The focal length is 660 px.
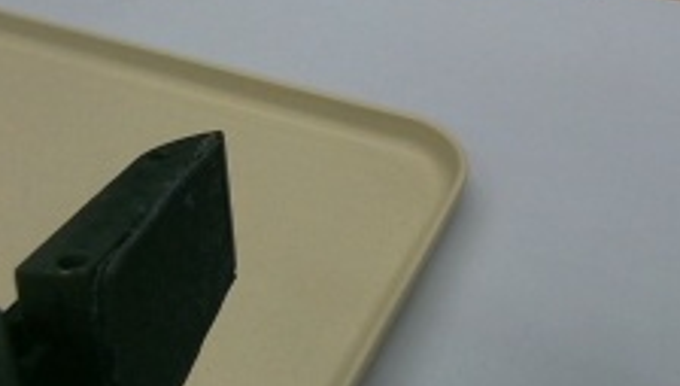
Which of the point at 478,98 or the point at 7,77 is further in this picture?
the point at 7,77

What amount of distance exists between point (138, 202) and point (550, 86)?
0.25m

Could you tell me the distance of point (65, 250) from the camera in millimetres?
72

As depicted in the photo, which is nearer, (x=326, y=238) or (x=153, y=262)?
(x=153, y=262)

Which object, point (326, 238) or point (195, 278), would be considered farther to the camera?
point (326, 238)

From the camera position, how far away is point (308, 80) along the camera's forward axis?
30.6 centimetres

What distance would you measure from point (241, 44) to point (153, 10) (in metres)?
0.07

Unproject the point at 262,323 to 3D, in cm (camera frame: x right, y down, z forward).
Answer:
(-2.1, 3.7, 19.7)

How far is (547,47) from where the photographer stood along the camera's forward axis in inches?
12.92

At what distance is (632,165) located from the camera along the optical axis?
0.25 m

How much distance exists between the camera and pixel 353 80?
1.001ft

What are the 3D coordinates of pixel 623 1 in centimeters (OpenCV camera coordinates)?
(17.1, -11.5, 37.2)

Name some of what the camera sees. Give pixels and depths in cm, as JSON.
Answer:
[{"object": "large beige tray", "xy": [10, 113], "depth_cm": 28.7}]

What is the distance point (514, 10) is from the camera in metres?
0.36

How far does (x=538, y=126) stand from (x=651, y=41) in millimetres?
114

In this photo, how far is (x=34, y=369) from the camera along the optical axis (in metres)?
0.07

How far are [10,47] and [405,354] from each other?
25.6 cm

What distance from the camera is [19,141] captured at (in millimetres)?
272
